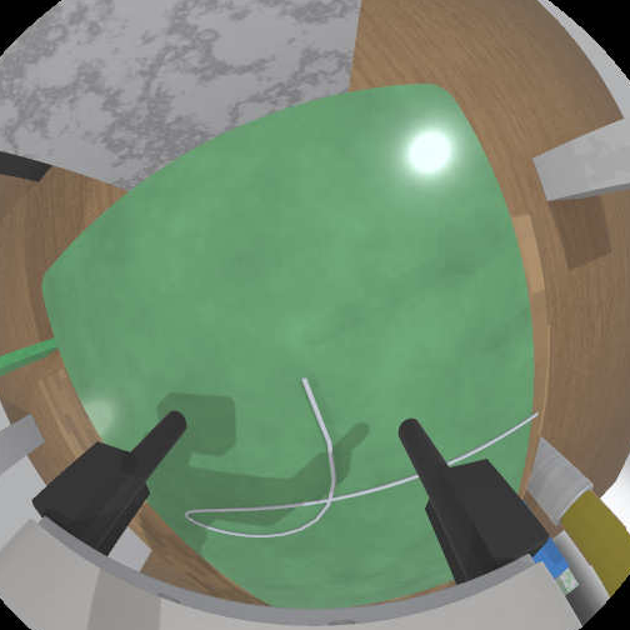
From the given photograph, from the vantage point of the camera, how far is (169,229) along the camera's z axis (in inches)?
5.26

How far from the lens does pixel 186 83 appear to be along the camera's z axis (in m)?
0.231

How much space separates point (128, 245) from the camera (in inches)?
5.32

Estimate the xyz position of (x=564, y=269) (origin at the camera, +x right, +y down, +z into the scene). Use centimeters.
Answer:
(151.9, -30.2, 100.0)

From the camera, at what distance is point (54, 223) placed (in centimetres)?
100.0

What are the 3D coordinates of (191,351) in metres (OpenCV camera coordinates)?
(-0.077, 0.023, 0.145)

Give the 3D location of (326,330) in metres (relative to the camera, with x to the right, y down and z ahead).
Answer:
(0.007, 0.009, 0.142)

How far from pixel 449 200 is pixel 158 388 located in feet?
0.746

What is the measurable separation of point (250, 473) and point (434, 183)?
0.762 ft

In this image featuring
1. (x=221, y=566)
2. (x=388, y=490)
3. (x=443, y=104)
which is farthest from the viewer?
(x=221, y=566)

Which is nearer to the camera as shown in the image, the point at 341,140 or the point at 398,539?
the point at 341,140

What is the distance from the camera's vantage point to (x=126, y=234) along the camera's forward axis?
0.439 ft

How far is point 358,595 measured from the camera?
20.2 centimetres

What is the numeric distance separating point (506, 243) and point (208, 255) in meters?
0.189

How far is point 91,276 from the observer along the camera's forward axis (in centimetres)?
13.8

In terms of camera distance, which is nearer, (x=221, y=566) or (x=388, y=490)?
(x=388, y=490)

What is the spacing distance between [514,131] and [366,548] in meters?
1.871

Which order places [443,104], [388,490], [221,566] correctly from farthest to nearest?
1. [221,566]
2. [388,490]
3. [443,104]

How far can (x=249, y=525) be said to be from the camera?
171 mm

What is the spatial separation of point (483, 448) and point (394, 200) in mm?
191

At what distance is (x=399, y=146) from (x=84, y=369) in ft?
0.951

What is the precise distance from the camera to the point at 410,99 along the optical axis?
11.7 centimetres

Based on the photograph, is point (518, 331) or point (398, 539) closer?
point (518, 331)
